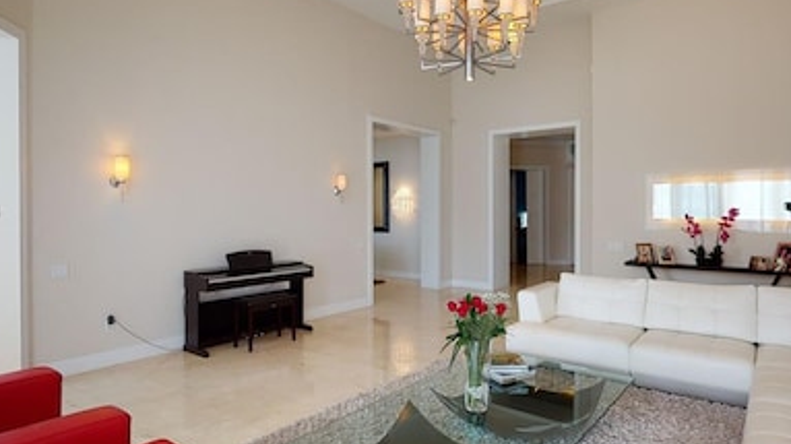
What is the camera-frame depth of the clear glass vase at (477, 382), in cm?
266.4
